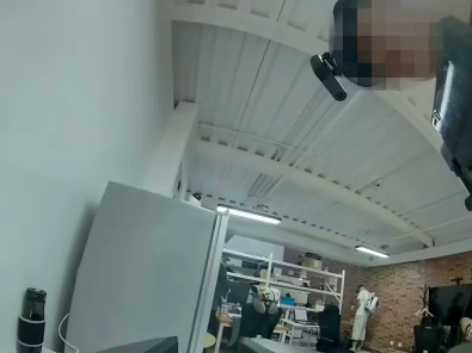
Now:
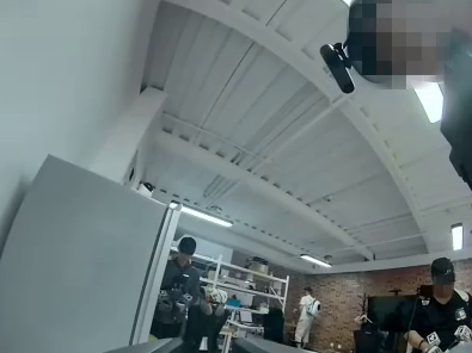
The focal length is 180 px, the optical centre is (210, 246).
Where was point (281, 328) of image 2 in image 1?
[338, 326]
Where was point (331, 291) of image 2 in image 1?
[391, 284]
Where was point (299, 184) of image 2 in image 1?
[344, 172]
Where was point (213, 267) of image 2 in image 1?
[264, 266]
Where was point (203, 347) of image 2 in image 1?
hidden
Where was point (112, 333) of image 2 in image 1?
[173, 329]
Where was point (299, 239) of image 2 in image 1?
[352, 229]
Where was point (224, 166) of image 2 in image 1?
[265, 164]
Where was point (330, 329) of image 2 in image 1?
[390, 326]
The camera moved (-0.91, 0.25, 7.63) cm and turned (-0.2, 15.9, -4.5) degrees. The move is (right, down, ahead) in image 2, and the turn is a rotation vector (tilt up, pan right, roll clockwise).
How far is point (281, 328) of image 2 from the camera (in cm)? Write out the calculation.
Same point in image 1: (338, 326)
Lens distortion: too large to triangulate
Depth: about 305.0 cm
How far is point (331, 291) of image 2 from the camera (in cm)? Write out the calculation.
Same point in image 1: (391, 284)
Lens distortion: too large to triangulate
Depth: about 475.2 cm
